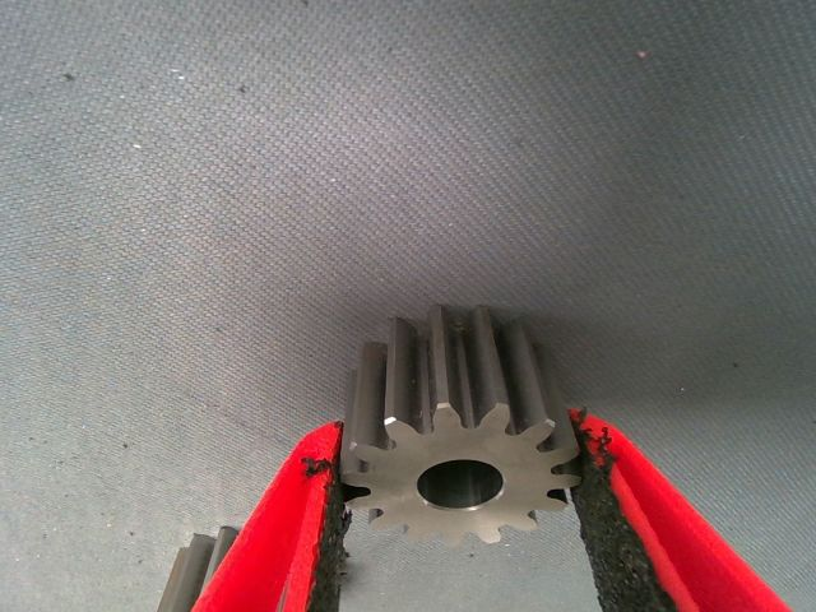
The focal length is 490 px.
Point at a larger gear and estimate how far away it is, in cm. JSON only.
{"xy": [460, 443], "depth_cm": 7.7}
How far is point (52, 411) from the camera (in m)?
0.109
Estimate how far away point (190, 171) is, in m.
0.078
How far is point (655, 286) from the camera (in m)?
0.093
